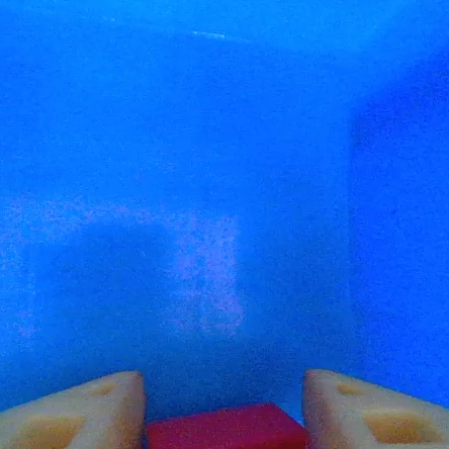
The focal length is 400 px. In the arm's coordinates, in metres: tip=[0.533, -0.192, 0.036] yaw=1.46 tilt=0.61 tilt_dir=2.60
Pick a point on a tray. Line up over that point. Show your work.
Tray: at (192, 202)
Spot straight below the gripper: (211, 383)
Offset right in the image ~ -0.006 m
Offset up in the image ~ 0.047 m
Image right, in the arm's axes = (cos(yaw), sin(yaw)) = (cos(1.46), sin(1.46)) = (0.111, 0.994)
Image up, in the arm's axes = (-sin(yaw), cos(yaw)) = (-0.994, 0.111)
Move = offset right * image right + offset up * image up = -0.006 * (0.111, 0.994) + 0.047 * (-0.994, 0.111) = (-0.047, -0.001) m
Target = tip + move = (0.533, -0.192) + (-0.047, -0.001) = (0.486, -0.193) m
Distance to move = sqrt((-0.047)**2 + (-0.001)**2) = 0.047 m
Lined up before the move (within 0.02 m)? 0.047 >= 0.02, so no
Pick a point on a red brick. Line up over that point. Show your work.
Red brick: at (227, 445)
Spot straight below the gripper: (211, 383)
Offset right in the image ~ -0.002 m
Offset up in the image ~ -0.007 m
Image right, in the arm's axes = (cos(yaw), sin(yaw)) = (cos(1.46), sin(1.46)) = (0.111, 0.994)
Image up, in the arm's axes = (-sin(yaw), cos(yaw)) = (-0.994, 0.111)
Move = offset right * image right + offset up * image up = -0.002 * (0.111, 0.994) + (-0.007) * (-0.994, 0.111) = (0.007, -0.003) m
Target = tip + move = (0.533, -0.192) + (0.007, -0.003) = (0.540, -0.195) m
Distance to move = sqrt(0.007**2 + (-0.003)**2) = 0.008 m
Lined up before the move (within 0.02 m)? 0.008 < 0.02, so yes
